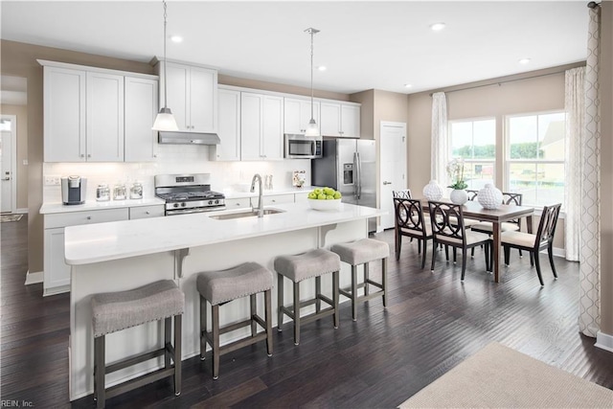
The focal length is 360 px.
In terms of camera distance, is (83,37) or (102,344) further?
(83,37)

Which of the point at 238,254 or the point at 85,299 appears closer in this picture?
the point at 85,299

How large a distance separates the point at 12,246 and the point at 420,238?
6.15m

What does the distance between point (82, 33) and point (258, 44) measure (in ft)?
5.78

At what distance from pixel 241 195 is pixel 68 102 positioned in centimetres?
225

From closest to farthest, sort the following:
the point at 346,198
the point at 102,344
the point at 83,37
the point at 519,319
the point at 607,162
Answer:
the point at 102,344
the point at 607,162
the point at 519,319
the point at 83,37
the point at 346,198

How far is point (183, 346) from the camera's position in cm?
254

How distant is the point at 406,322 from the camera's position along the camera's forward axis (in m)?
3.12

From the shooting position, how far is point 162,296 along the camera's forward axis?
209 centimetres

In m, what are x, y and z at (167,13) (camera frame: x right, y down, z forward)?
(-1.24, -1.69, 3.23)

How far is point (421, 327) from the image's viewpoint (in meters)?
3.03

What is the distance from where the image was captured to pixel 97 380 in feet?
6.52

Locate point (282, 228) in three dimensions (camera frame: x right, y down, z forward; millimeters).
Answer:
(-175, 172, 2615)

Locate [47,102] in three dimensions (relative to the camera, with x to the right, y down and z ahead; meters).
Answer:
(-2.74, -1.07, 3.85)

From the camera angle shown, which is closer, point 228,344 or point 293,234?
point 228,344

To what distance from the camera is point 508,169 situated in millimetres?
5820

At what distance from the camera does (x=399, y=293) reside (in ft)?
12.4

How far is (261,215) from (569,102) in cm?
449

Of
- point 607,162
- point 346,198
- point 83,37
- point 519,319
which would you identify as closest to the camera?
point 607,162

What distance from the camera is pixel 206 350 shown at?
2.61 metres

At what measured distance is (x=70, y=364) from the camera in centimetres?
209

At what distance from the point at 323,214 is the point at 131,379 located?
1.85 metres

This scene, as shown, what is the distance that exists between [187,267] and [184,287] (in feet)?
0.45
